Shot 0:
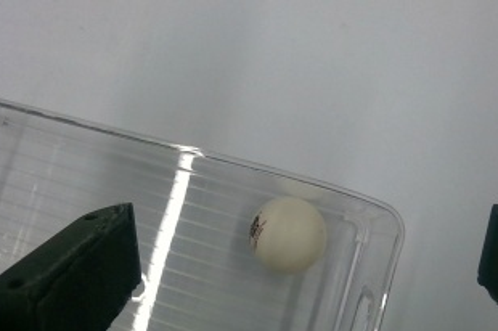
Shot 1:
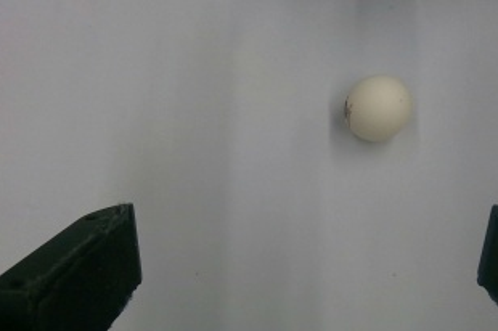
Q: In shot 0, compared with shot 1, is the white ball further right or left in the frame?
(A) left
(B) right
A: A
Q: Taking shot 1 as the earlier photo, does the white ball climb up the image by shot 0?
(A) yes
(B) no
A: B
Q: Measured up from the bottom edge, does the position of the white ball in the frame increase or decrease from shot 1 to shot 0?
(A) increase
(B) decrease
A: B
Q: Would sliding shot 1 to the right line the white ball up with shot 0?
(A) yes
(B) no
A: B
